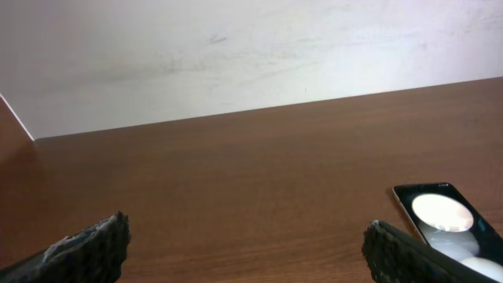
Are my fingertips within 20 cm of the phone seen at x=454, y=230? Nope
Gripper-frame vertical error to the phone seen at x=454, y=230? 13.1 cm down
